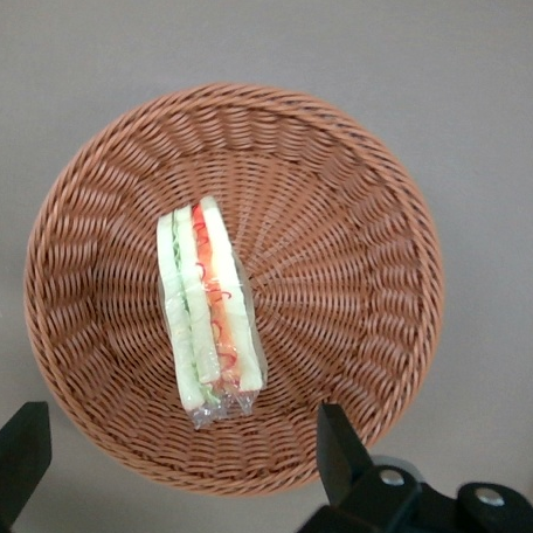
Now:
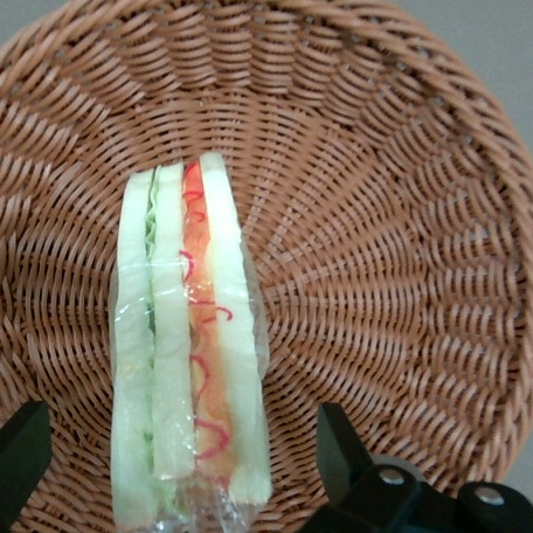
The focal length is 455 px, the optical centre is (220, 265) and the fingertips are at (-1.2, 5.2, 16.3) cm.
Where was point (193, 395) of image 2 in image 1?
[215, 340]
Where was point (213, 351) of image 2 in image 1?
[222, 315]
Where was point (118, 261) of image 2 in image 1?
[161, 274]
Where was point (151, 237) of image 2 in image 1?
[178, 257]
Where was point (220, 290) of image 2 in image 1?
[222, 282]
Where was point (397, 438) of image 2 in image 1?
[363, 363]
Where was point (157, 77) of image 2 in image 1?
[165, 153]
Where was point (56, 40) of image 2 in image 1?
[104, 148]
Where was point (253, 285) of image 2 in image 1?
[241, 276]
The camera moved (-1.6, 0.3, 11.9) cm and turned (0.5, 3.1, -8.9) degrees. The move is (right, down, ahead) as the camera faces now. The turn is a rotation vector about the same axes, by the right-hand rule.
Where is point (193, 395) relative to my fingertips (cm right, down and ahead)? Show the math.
In image 1: (215, 340)
Lens distortion: small
Corrected for the turn = (215, 340) rotated by (-0.5, -3.1, 8.9) degrees = (178, 341)
Disparity in y = 341 − 395 = -54 px
Pixels from centre = 341 − 265 = 76 px
Depth = (focal length × move down − pixels from centre × move ahead) ÷ disparity = (455 × 0.3 − 76 × 11.9) ÷ (-54) = (136.5 − 904.4) ÷ (-54) = -767.9 ÷ (-54) = 14.2 cm
Right of the camera = (x − centre x) × depth ÷ focal length = (193 − 220) × 14.2 ÷ 455 = -0.8 cm
Down from the camera = (y − centre y) × depth ÷ focal length = (395 − 265) × 14.2 ÷ 455 = 4.1 cm
Offset = (right, down, depth) − fingertips = (-0.8, 4.1, 14.2) − (-1.2, 5.2, 16.3) = (0.4, -1.1, -2.1) cm
Is that point where the fingertips would close? maybe
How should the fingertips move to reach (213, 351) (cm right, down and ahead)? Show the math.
In image 1: (222, 315)
Lens distortion: small
Corrected for the turn = (222, 315) rotated by (-0.5, -3.1, 8.9) degrees = (189, 317)
Disparity in y = 317 − 351 = -34 px
Pixels from centre = 317 − 265 = 52 px
Depth = (focal length × move down − pixels from centre × move ahead) ÷ disparity = (455 × 0.3 − 52 × 11.9) ÷ (-34) = (136.5 − 618.8) ÷ (-34) = -482.3 ÷ (-34) = 14.2 cm
Right of the camera = (x − centre x) × depth ÷ focal length = (213 − 220) × 14.2 ÷ 455 = -0.2 cm
Down from the camera = (y − centre y) × depth ÷ focal length = (351 − 265) × 14.2 ÷ 455 = 2.7 cm
Offset = (right, down, depth) − fingertips = (-0.2, 2.7, 14.2) − (-1.2, 5.2, 16.3) = (1.0, -2.5, -2.1) cm
Is that point where the fingertips would close? no
